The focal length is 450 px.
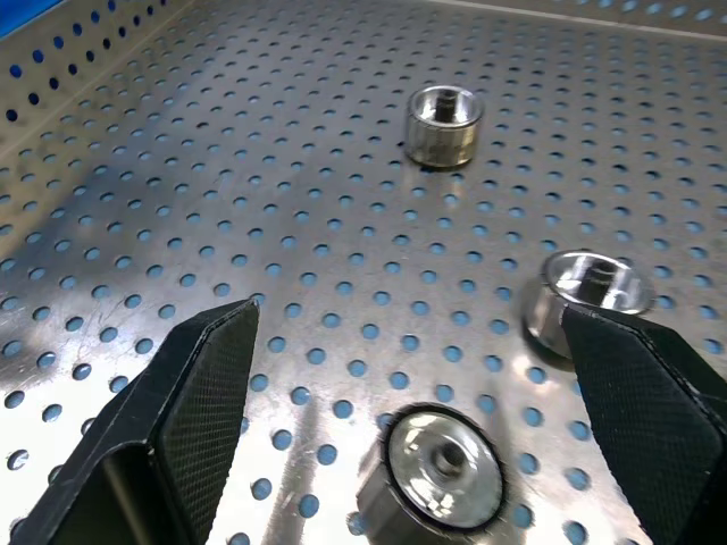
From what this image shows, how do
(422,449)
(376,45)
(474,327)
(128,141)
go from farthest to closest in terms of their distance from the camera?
(376,45) → (128,141) → (474,327) → (422,449)

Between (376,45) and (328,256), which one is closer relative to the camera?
(328,256)

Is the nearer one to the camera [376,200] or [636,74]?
[376,200]

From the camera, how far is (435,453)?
118 mm

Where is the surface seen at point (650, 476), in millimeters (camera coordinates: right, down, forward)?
(48, 33, 71)

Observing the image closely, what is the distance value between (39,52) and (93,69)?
0.110 feet

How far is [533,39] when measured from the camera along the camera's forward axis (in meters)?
0.307

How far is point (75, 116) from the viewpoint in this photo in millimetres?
247

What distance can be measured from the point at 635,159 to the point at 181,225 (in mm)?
231

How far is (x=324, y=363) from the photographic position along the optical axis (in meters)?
0.160

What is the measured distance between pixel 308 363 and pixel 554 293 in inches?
3.64

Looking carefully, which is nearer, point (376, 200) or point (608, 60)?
point (376, 200)

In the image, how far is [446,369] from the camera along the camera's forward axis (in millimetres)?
160

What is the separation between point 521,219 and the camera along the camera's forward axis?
0.203 metres

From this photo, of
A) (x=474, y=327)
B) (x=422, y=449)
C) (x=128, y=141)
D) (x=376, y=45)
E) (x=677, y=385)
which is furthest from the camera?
(x=376, y=45)

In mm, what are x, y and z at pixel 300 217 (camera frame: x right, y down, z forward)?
(-24, -26, 205)

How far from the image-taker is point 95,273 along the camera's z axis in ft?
0.601

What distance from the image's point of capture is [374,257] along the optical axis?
0.622ft

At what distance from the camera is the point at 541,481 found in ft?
0.449

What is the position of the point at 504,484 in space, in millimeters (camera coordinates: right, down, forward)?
(40, 55, 116)

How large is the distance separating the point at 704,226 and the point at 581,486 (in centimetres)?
14.3

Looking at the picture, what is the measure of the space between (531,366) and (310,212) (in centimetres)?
11.3

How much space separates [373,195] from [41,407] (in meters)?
0.154
